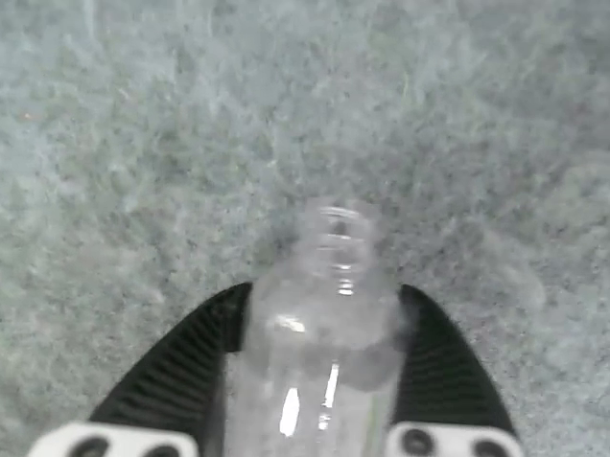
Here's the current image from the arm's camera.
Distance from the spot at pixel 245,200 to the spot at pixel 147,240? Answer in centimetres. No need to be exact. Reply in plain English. Looks like 3 cm.
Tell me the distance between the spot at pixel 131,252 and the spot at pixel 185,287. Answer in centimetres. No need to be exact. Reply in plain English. It comes to 2 cm.
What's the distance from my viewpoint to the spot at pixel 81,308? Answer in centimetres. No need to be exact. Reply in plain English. It's 13 cm away.
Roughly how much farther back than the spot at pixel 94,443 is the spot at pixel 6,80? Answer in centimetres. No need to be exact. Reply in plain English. The gap is 4 cm.
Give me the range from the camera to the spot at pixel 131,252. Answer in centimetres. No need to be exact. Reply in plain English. The camera is 13 cm from the spot at pixel 131,252.
